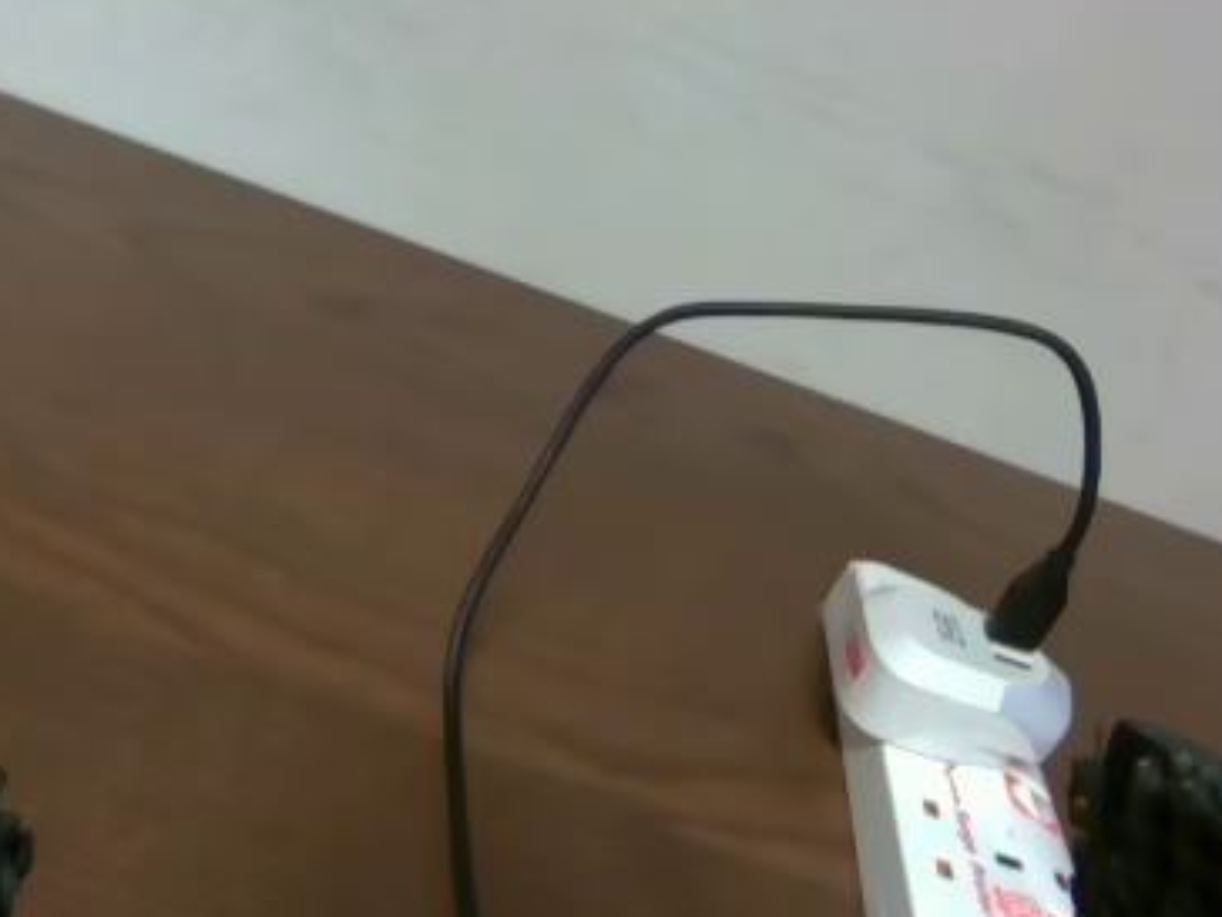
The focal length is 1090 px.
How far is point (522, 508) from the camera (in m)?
0.420
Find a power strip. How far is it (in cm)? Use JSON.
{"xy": [948, 703], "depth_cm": 33.0}
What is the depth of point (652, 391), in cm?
54.1
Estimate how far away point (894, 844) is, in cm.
31.0
